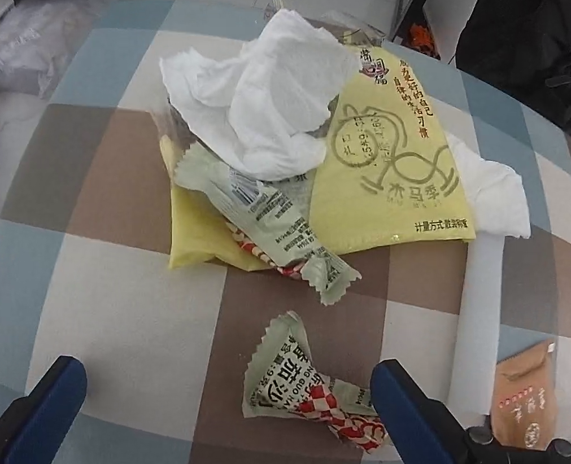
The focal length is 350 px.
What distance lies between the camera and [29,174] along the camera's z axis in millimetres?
118

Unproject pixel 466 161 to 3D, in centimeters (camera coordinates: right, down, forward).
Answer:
(9.5, -3.8, 16.1)

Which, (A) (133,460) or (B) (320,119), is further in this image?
(B) (320,119)

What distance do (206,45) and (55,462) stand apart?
0.202 meters

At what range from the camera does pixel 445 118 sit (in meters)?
0.182

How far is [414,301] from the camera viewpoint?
13.6cm

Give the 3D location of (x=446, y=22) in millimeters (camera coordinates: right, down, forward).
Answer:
(484, -598, 788)

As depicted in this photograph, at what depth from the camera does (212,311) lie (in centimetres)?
11.6

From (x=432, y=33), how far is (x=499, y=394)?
3.550 ft

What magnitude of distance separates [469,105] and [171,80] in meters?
0.180

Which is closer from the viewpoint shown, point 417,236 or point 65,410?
point 65,410

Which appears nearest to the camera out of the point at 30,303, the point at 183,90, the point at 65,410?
the point at 65,410

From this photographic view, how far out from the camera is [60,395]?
0.074 metres

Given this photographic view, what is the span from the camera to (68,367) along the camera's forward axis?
0.082 meters

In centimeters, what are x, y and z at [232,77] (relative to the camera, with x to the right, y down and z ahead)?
(-1.6, -5.3, 10.9)

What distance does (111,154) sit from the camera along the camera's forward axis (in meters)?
0.129

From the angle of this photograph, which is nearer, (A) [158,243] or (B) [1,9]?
(A) [158,243]

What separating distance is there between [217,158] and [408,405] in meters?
0.100

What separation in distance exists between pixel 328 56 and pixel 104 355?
0.419 feet

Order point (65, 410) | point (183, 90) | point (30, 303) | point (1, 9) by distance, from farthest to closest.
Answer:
1. point (1, 9)
2. point (183, 90)
3. point (30, 303)
4. point (65, 410)

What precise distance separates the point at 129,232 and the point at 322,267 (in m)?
0.071

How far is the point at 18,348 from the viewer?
0.093 m

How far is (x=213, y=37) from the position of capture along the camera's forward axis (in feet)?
0.547
